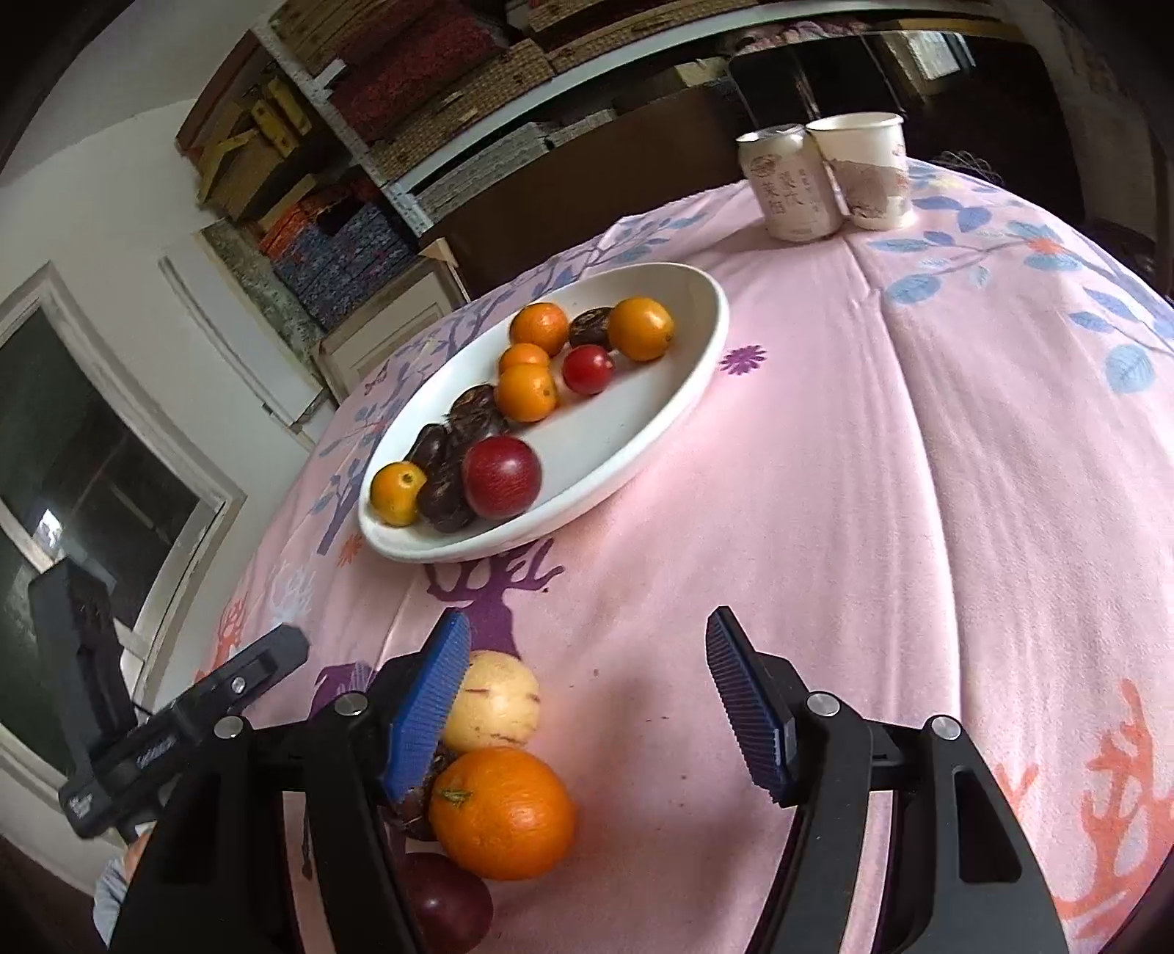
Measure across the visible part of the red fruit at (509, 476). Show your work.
Actual span ≈ 3.6 cm
Edge pixels: (463, 479), (541, 474)
Apparent span = √((541 − 463)² + (479 − 474)²) = 78 px
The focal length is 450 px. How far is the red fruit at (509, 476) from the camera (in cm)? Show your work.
Depth = focal length × actual span / apparent span = 450 × 3.6 / 78 = 20.8 cm
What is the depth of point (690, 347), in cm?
23.0
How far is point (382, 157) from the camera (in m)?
0.865
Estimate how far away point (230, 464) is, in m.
1.059
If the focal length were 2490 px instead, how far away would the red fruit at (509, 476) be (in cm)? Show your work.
Depth = focal length × actual span / apparent span = 2490 × 3.6 / 78 = 114.9 cm
